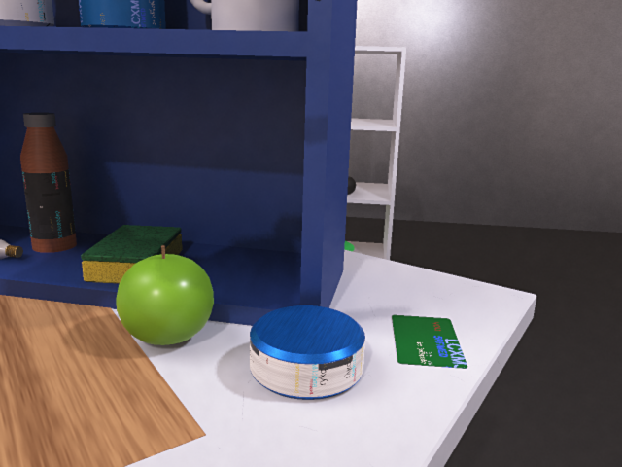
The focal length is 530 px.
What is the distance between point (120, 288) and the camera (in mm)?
406

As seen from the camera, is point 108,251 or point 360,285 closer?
point 108,251

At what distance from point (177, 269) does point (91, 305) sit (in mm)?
138

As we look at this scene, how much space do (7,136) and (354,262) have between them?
0.441 meters

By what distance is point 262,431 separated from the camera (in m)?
0.328

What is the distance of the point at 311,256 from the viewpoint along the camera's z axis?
433 mm

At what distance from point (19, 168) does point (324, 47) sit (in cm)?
44.7

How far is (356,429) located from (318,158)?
7.83 inches

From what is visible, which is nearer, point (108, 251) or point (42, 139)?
point (108, 251)

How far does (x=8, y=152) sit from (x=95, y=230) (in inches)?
5.48

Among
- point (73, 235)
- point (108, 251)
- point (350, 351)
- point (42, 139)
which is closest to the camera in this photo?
point (350, 351)

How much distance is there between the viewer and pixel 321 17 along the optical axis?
0.380 m

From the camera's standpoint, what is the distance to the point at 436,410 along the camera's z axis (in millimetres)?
355

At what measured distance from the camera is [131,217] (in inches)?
24.76

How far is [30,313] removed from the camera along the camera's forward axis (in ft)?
1.544

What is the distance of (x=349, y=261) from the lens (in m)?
0.630

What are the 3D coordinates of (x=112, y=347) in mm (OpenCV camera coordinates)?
(-158, 91, 418)

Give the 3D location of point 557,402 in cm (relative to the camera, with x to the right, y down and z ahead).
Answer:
(79.5, 54.4, 170.0)

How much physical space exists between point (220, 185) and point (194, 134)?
0.203 ft

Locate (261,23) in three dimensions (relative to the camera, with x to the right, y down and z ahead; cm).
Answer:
(-4.1, -17.5, 43.9)

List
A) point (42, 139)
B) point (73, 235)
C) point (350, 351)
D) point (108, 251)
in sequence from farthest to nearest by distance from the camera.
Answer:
point (73, 235)
point (42, 139)
point (108, 251)
point (350, 351)

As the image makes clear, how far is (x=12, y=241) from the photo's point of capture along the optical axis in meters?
0.606
